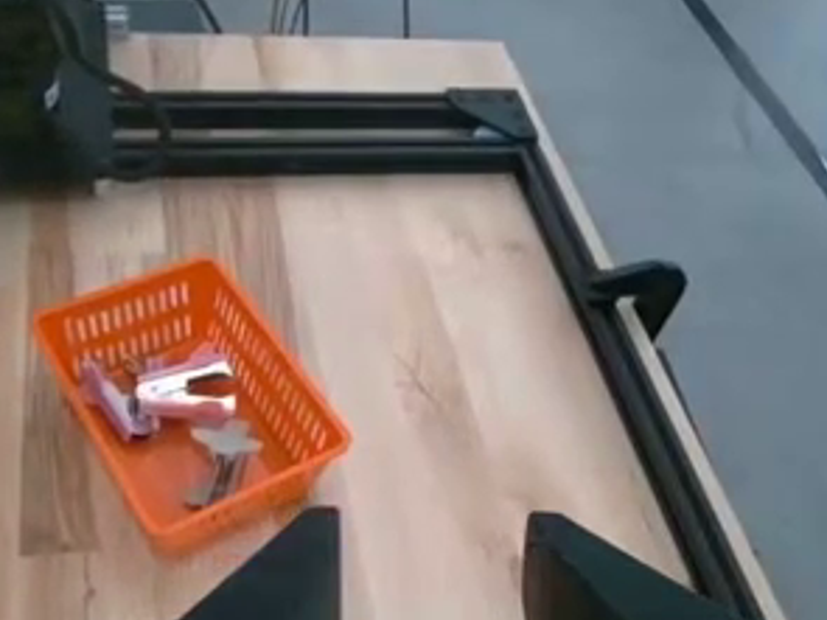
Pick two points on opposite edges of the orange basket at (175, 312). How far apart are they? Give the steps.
Real size ~ 11.8 cm
Edges: (99, 449), (279, 340)
Apparent size = sqrt((279 - 99)**2 + (449 - 340)**2) = 210 px
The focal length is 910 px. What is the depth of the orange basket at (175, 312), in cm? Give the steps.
Distance = focal length * real size / apparent size = 910 * 11.8 / 210 = 51.1 cm
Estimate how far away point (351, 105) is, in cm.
70.4
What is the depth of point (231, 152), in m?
0.654
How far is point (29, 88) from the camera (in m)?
0.581
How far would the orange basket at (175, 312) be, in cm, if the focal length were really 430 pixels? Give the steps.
Distance = focal length * real size / apparent size = 430 * 11.8 / 210 = 24.2 cm
